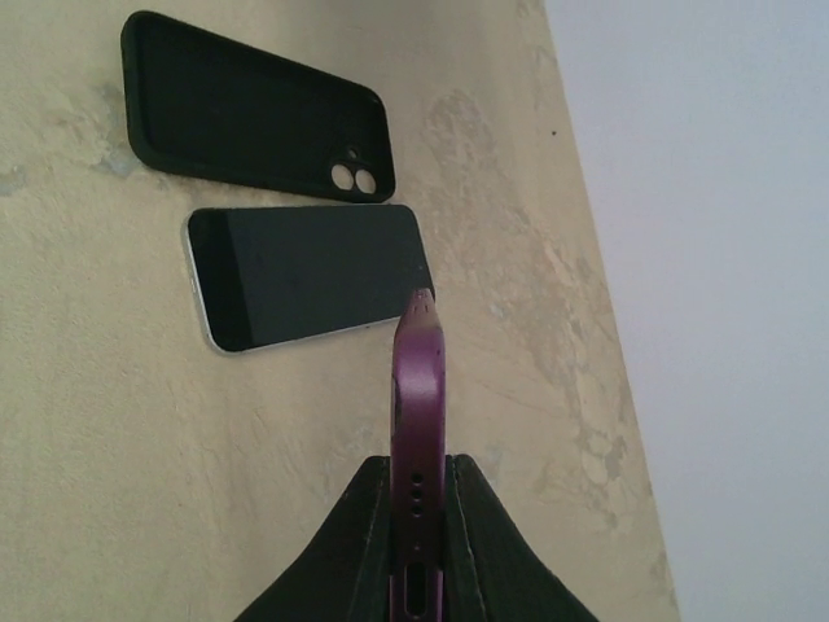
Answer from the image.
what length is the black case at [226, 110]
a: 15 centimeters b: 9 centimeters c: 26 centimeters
a
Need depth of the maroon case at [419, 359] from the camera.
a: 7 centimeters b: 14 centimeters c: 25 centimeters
a
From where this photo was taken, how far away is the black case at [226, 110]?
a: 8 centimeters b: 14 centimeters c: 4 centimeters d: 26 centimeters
d
